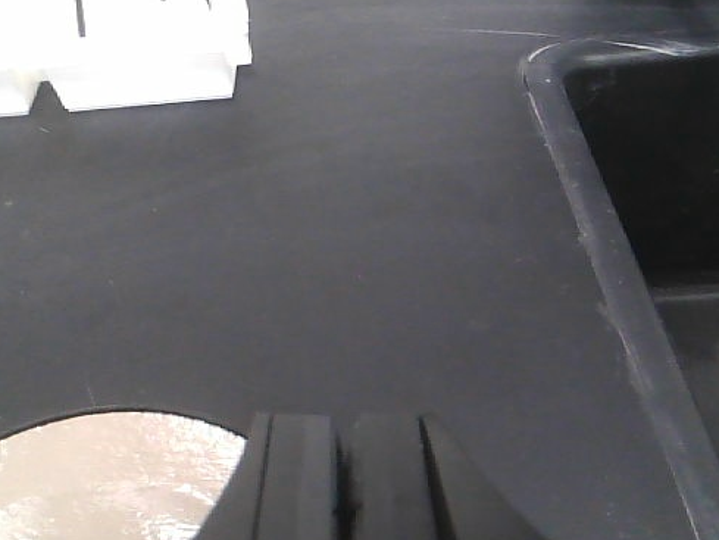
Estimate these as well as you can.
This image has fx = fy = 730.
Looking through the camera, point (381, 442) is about 10.6 cm away.
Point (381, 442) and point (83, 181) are 44.8 cm apart.
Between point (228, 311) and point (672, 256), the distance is 47.7 cm.
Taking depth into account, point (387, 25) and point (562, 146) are 20.6 cm apart.
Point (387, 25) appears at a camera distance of 61.1 cm.
